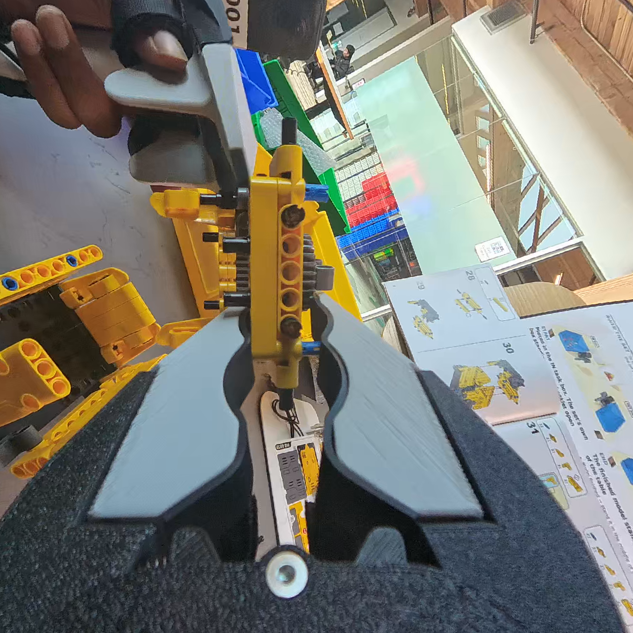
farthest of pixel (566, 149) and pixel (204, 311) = pixel (566, 149)
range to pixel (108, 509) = 6cm
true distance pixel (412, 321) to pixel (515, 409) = 13cm
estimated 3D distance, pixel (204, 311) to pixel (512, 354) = 31cm
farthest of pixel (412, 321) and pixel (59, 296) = pixel (412, 321)
